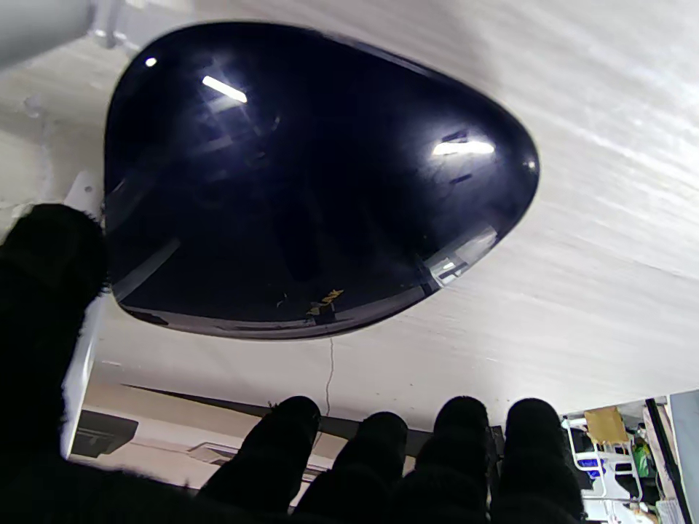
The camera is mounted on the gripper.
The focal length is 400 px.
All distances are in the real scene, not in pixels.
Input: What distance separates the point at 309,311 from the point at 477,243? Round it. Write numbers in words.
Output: three inches
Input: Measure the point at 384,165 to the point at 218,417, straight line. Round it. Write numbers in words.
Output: twenty inches
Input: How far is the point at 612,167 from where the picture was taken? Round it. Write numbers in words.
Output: six inches
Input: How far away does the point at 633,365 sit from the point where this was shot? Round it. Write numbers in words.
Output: twelve inches
